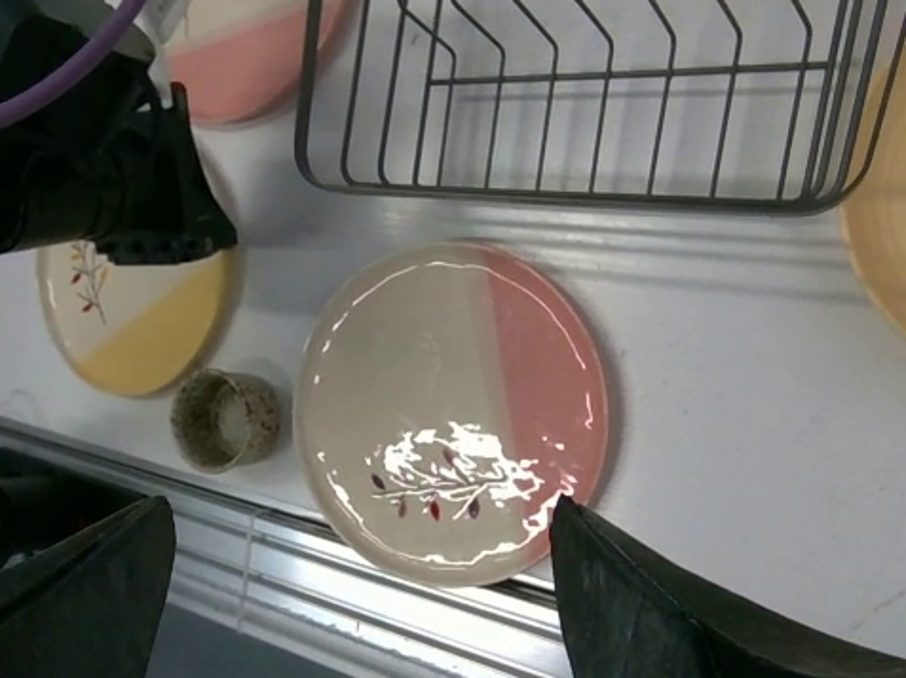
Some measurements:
- width of the tiny grey cup: 7.8 centimeters
- the tiny grey cup seen at (225, 411) distance from the plate seen at (453, 414): 18.2 centimeters
- farther from camera (the tiny grey cup vs the plate seen at (453, 414)): The tiny grey cup
- estimated depth of the dish rack: 38.5 centimeters
